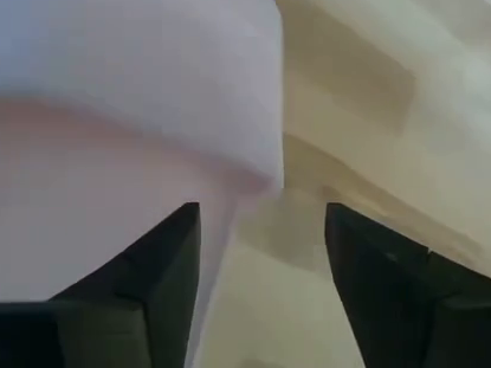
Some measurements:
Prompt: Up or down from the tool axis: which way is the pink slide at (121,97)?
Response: Move up.

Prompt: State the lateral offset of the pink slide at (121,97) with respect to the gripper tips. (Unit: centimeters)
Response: Probably 5.4 cm to the left.

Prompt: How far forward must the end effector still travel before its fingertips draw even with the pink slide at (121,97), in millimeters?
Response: The pink slide at (121,97): 48 mm.

